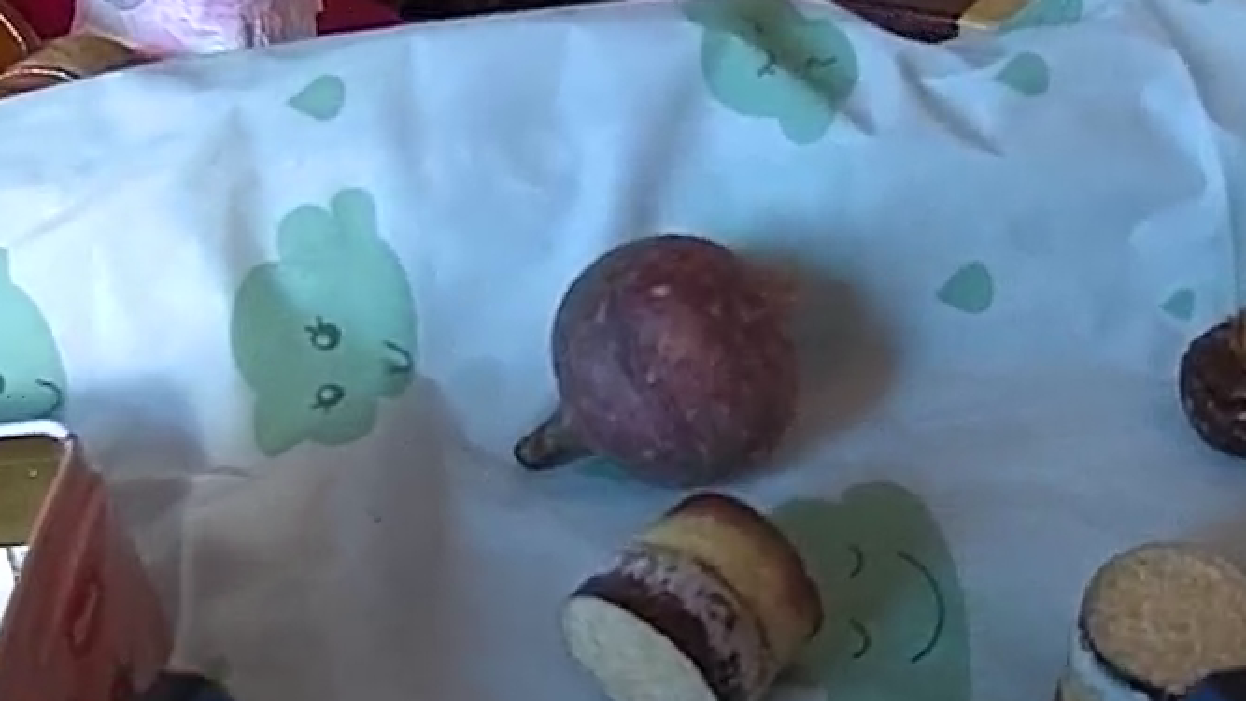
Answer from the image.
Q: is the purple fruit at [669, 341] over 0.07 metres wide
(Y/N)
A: N
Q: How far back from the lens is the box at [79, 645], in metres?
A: about 0.163 metres
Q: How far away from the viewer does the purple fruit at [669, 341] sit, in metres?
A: about 0.207 metres
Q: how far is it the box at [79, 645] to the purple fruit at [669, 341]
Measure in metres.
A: about 0.117 metres
